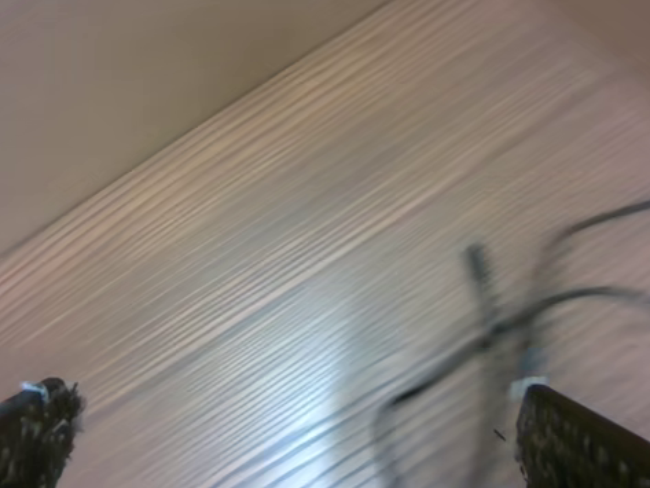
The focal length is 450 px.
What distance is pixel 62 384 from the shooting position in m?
0.326

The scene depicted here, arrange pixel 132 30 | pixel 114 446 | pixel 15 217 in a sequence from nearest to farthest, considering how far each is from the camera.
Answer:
pixel 132 30 → pixel 114 446 → pixel 15 217

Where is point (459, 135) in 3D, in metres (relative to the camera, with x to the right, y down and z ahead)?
(0.099, -0.080, 0.333)

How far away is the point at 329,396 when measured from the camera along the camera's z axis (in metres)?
0.299

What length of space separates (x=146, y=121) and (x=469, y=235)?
260mm

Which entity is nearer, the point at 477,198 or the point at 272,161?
the point at 477,198

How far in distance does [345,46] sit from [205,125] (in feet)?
0.446

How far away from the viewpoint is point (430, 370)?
0.959ft

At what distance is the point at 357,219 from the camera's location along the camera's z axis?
329 millimetres

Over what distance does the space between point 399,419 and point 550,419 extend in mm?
216

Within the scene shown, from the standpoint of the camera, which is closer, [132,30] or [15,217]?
[132,30]

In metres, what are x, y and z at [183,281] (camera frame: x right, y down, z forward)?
(-0.109, 0.029, 0.340)

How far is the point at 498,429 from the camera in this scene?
0.277 meters

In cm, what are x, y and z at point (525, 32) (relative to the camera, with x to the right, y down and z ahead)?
(15.4, -16.3, 34.7)

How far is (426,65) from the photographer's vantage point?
354 millimetres

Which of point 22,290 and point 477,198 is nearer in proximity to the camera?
point 477,198

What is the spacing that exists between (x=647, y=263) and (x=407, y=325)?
15.4 cm

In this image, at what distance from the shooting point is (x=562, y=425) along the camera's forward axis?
0.082m

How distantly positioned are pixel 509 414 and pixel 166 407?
23.0 cm

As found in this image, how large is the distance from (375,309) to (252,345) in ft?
0.299

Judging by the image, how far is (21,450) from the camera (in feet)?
0.235

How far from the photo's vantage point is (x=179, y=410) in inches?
12.33

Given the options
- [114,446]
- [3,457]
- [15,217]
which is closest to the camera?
[3,457]
